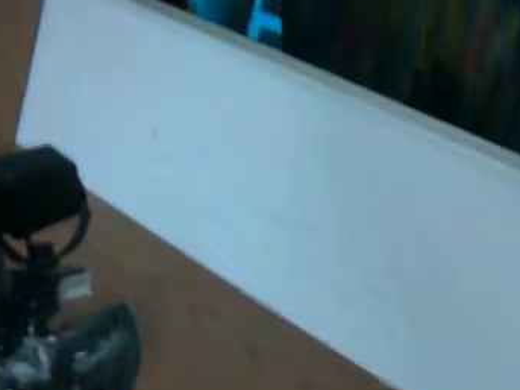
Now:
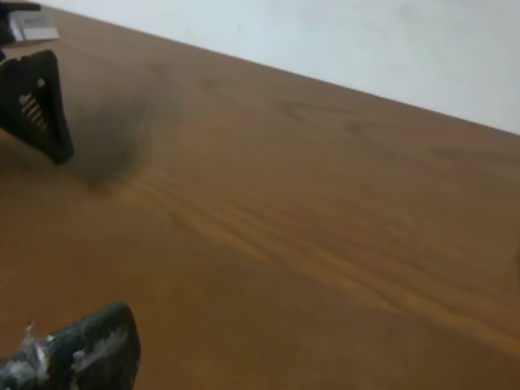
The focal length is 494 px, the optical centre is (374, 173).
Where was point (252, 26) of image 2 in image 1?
[246, 261]
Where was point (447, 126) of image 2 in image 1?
out of view
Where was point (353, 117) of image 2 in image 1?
[309, 374]
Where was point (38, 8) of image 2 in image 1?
[88, 268]
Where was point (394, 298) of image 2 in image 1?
out of view
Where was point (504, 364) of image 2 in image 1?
out of view
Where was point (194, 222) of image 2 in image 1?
out of view
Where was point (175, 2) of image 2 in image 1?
[189, 220]
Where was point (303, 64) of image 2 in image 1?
[280, 304]
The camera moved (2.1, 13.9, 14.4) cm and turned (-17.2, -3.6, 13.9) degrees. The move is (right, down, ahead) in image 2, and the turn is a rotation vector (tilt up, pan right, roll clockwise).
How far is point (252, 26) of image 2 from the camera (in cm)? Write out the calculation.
Same point in image 1: (246, 261)
Lens distortion: small
Corrected for the turn = (246, 261) rotated by (17.2, 3.6, -13.9) degrees = (287, 136)
Shift in y = 136 - 26 = 110 px
Pixels from centre = 136 - 173 = -37 px
Depth = (focal length * move down - pixels from centre * move ahead) / shift = (494 * 13.9 - (-37) * 14.4) / 110 = (6866.6 - (-532.8)) / 110 = 7399.4 / 110 = 67.3 cm
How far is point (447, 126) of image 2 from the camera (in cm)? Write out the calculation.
Same point in image 1: out of view, so can't triangulate
Estimated depth ~ 59.1 cm
